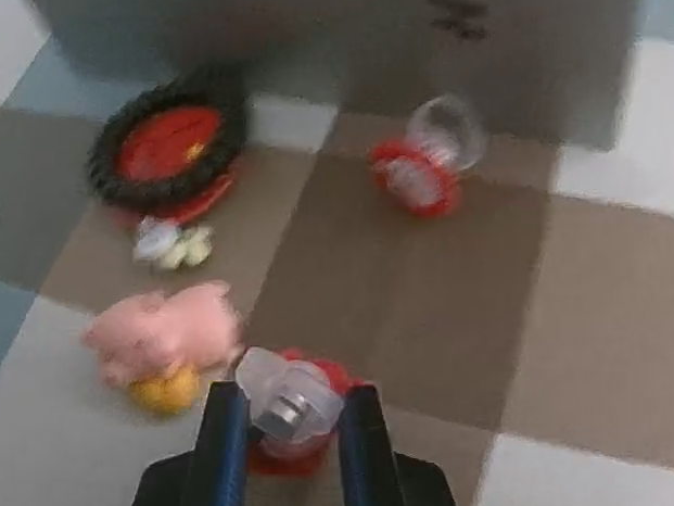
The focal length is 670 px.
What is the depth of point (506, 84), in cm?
15.5
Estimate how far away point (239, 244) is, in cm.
17.2
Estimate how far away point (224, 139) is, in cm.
17.4
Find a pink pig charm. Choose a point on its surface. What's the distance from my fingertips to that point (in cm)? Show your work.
Where the fingertips would meet: at (302, 416), depth ≈ 12.9 cm
Pink pig charm: at (142, 337), depth ≈ 14.0 cm
Ahead = object depth - fingertip depth = 14.0 - 12.9 = 1.1 cm
Right of the fingertips ≈ -3.4 cm
Down from the fingertips ≈ -1.4 cm
Distance = sqrt(ahead^2 + right^2 + down^2) = sqrt(1.1^2 + (-3.4)^2 + (-1.4)^2) = 3.8 cm
